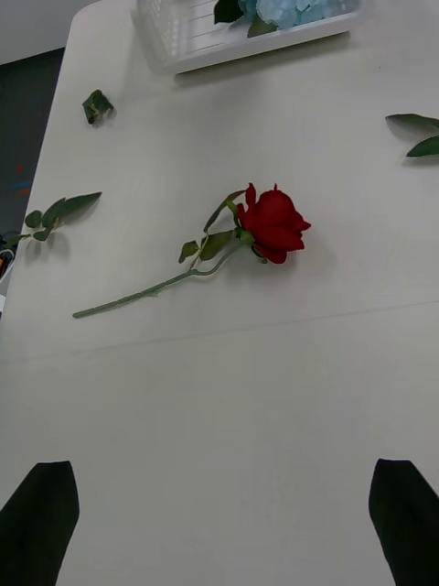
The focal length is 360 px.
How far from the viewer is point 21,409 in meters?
0.43

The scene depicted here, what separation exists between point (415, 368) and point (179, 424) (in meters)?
0.24

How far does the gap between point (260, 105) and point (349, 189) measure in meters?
0.22

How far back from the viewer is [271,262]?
1.419 ft

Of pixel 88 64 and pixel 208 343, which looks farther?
pixel 88 64

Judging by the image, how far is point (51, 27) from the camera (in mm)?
2311

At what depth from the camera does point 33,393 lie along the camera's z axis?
1.426 feet

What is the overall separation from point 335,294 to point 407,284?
0.07m

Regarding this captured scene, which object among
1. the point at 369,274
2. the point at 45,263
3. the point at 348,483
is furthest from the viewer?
the point at 45,263

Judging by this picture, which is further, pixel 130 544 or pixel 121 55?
pixel 121 55

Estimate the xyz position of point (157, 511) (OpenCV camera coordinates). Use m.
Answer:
(-0.055, 0.209, 0.343)

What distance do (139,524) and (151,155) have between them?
500 mm

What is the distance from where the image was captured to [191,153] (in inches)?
21.70

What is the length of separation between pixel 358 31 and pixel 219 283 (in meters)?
0.50

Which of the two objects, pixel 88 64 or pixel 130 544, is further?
pixel 88 64

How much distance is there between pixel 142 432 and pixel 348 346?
0.768 ft

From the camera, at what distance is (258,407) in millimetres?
362

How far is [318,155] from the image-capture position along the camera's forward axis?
48.8 centimetres

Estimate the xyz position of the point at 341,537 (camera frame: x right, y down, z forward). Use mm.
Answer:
(107, 205, 300)

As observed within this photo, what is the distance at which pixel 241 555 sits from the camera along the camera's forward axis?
0.31m

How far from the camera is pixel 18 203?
188.6 cm

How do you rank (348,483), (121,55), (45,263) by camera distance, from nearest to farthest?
(348,483), (45,263), (121,55)

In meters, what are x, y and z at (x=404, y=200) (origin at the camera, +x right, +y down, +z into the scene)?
(0.226, -0.111, 0.425)
